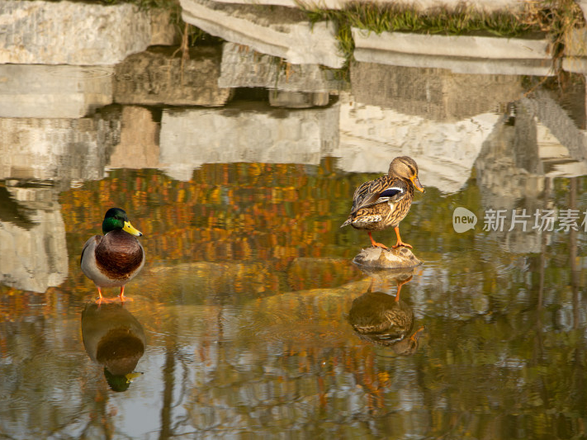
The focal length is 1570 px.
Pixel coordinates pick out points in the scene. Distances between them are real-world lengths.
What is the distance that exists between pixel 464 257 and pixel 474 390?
353 centimetres

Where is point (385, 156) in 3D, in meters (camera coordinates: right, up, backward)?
(0.89, 0.62, -15.24)

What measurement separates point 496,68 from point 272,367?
1254 centimetres

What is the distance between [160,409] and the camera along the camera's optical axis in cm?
755

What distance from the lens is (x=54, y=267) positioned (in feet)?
36.0

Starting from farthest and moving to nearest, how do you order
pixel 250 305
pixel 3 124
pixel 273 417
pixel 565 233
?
pixel 3 124, pixel 565 233, pixel 250 305, pixel 273 417

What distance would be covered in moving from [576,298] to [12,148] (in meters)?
7.57

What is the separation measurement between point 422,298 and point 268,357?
1831 millimetres

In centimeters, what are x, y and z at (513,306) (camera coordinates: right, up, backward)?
(136, -54, -971)

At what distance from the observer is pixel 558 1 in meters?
19.7

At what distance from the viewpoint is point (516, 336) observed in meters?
8.95

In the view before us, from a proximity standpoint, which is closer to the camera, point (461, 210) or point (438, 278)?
point (438, 278)

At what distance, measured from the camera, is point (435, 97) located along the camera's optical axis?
18.6 m

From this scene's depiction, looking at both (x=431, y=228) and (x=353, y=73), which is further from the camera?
(x=353, y=73)

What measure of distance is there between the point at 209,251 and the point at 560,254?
8.34 feet

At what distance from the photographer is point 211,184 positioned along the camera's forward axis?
45.7 feet

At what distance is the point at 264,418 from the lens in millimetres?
7427

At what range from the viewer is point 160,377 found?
320 inches

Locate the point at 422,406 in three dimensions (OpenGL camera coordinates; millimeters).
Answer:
(618, -895, -7531)

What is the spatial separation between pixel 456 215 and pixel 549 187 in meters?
1.40

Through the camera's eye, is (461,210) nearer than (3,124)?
Yes

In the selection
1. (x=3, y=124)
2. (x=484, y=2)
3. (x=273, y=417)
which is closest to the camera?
(x=273, y=417)

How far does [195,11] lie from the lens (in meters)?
23.9
